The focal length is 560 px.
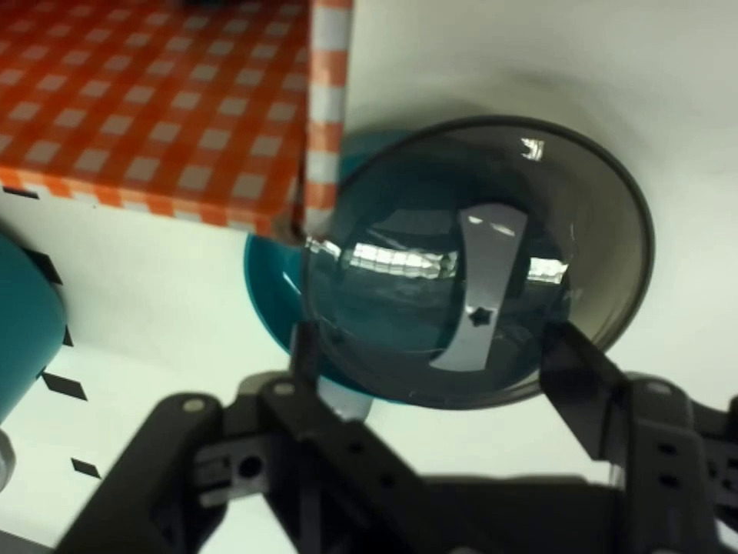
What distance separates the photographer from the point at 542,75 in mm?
171

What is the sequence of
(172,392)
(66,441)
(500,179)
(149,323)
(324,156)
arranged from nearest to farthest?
(324,156), (500,179), (149,323), (172,392), (66,441)

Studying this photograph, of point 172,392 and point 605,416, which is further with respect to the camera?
point 172,392

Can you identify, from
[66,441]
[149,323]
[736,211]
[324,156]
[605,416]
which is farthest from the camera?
[66,441]

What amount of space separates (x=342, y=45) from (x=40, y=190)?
72 mm

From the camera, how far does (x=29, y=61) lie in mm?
132

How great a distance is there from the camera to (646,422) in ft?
0.350

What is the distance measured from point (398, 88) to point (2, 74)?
0.365ft

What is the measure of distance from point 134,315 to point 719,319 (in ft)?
0.840

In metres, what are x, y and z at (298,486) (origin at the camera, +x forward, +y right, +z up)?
(0.102, -0.013, -0.038)

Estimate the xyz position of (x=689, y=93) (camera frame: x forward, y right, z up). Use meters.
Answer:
(0.166, 0.089, 0.051)

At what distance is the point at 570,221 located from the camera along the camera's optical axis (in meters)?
0.164

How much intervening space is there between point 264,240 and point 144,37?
0.097 meters

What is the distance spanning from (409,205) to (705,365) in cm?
14.3

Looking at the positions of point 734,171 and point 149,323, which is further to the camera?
point 149,323

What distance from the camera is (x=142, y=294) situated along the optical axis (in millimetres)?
272

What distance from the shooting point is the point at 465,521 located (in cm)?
7.8

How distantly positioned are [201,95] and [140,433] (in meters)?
0.075

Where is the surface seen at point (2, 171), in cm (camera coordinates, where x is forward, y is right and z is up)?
(11.0, -7.5, 2.2)

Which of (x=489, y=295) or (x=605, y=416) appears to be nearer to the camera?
(x=605, y=416)

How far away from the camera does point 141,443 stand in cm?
10.0

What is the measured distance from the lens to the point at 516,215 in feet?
0.529

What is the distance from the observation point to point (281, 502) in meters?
0.115
